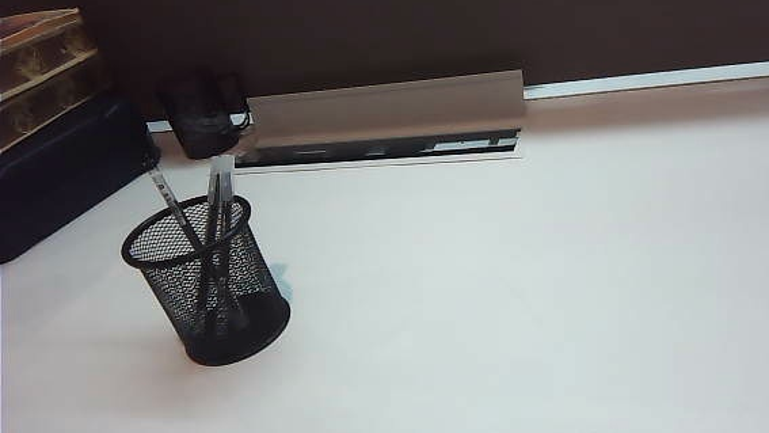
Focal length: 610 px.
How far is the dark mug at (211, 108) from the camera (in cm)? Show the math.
Real size ≈ 10.1 cm
Edge pixels: (170, 123), (244, 97)
Apparent size = √((244 − 170)² + (123 − 97)²) = 78 px
Depth = focal length × real size ÷ apparent size = 610 × 10.1 ÷ 78 = 79.0 cm
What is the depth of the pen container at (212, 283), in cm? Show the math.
Real size ≈ 10.5 cm
Edge pixels: (186, 232), (239, 360)
Apparent size = √((239 − 186)² + (360 − 232)²) = 139 px
Depth = focal length × real size ÷ apparent size = 610 × 10.5 ÷ 139 = 46.1 cm
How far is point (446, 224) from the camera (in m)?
0.563
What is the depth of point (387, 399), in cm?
39.8
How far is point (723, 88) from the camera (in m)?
0.680
